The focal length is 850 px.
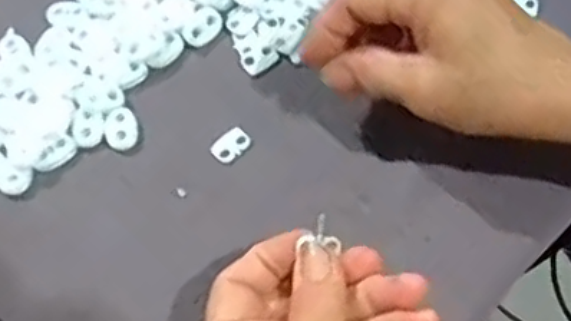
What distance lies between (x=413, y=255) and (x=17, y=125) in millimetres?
205

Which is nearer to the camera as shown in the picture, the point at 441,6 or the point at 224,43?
the point at 441,6

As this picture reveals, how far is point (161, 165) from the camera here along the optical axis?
0.42 metres

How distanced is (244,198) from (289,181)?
2.2 centimetres

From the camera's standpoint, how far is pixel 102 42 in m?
0.45

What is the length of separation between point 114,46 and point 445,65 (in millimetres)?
185

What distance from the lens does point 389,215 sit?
1.255ft

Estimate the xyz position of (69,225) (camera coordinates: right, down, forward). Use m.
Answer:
(-0.100, 0.031, 0.409)

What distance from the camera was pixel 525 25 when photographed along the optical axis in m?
0.33

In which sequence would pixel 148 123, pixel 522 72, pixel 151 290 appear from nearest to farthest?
1. pixel 522 72
2. pixel 151 290
3. pixel 148 123

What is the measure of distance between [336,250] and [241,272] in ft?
0.13

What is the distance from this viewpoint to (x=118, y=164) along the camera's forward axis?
1.381 feet

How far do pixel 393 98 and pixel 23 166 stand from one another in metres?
0.18

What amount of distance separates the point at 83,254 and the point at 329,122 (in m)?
0.13

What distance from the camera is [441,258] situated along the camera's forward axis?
0.37 metres

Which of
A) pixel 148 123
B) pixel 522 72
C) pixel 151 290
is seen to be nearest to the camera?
pixel 522 72

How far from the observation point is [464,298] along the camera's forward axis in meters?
0.36

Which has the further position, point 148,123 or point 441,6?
point 148,123

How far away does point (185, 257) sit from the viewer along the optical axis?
15.37 inches

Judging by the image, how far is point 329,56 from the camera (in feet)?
1.23

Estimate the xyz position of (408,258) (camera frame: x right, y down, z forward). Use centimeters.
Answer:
(5.5, 4.4, 37.2)

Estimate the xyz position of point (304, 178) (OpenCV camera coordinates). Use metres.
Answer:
(0.009, 0.009, 0.401)

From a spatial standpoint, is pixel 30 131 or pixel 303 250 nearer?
pixel 303 250
